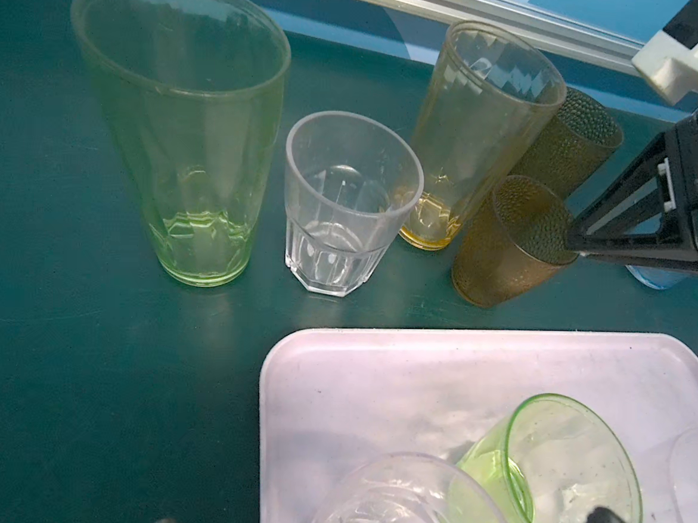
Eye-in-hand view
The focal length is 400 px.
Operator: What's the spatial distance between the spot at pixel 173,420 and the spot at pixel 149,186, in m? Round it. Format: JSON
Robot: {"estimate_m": 0.11}
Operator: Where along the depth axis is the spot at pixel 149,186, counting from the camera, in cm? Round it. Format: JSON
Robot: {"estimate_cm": 20}
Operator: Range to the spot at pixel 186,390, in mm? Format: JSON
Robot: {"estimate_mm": 227}
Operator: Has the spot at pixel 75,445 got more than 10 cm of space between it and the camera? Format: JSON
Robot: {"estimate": true}
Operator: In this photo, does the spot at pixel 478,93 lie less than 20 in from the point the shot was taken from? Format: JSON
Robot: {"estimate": true}
